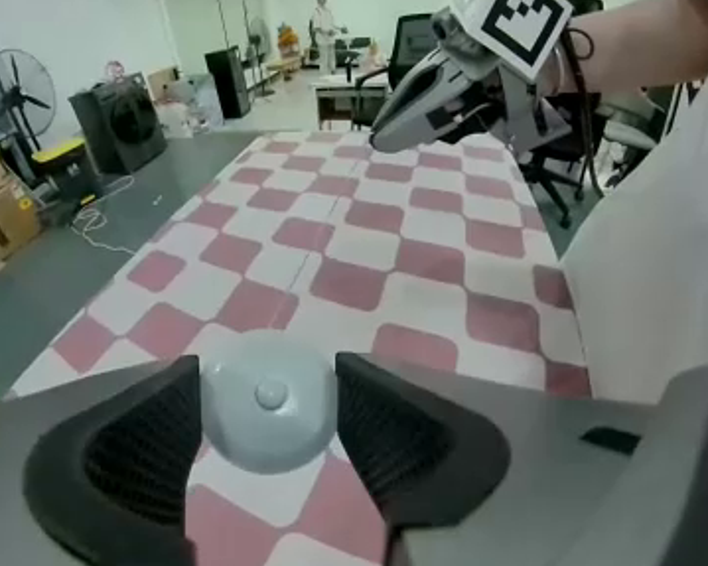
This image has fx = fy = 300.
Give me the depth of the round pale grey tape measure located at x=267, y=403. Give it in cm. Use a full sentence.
The round pale grey tape measure located at x=267, y=403 lies at roughly 9.7 cm from the camera.
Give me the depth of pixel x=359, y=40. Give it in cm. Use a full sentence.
Pixel x=359, y=40 lies at roughly 467.9 cm from the camera.
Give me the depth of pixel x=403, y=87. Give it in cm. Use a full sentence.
Pixel x=403, y=87 lies at roughly 25.3 cm from the camera.
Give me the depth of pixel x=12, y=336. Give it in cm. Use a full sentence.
Pixel x=12, y=336 lies at roughly 94.4 cm from the camera.
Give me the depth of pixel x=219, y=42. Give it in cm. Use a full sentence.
Pixel x=219, y=42 lies at roughly 344.4 cm from the camera.
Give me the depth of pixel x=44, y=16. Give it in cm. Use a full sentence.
Pixel x=44, y=16 lies at roughly 97.1 cm from the camera.
